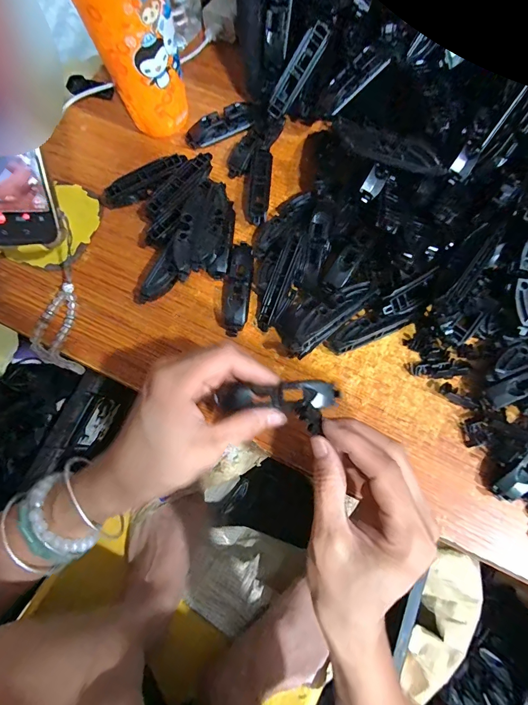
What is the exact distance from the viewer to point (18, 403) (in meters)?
0.610

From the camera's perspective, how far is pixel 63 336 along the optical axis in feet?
0.973

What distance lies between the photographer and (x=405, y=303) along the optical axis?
0.265 m

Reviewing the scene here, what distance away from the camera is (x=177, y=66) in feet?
1.010

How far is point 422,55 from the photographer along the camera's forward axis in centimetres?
29.9

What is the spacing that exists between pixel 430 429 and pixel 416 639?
51.3 cm

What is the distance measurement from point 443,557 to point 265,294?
1.826 ft

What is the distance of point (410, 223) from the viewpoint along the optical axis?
0.905ft

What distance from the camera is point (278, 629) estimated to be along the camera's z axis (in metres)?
0.374

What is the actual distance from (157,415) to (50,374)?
0.532 metres

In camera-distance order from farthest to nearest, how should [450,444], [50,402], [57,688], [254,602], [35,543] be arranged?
[50,402] → [254,602] → [450,444] → [35,543] → [57,688]

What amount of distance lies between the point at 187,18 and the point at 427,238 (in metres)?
0.356

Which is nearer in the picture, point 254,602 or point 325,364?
point 325,364

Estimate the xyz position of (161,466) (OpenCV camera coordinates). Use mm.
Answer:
(-57, 63, 194)

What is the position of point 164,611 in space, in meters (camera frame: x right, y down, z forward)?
(-0.102, 0.265, 0.359)

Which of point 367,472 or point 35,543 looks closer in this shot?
point 367,472

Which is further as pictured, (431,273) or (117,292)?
(117,292)

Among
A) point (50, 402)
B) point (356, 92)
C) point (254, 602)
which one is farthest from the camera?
point (50, 402)

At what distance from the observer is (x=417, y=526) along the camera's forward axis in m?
0.176

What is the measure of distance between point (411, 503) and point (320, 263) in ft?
0.603

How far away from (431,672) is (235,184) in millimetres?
749

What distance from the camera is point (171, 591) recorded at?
1.252 ft

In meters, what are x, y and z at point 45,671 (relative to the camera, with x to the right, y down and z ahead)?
(-0.115, 0.167, 0.184)
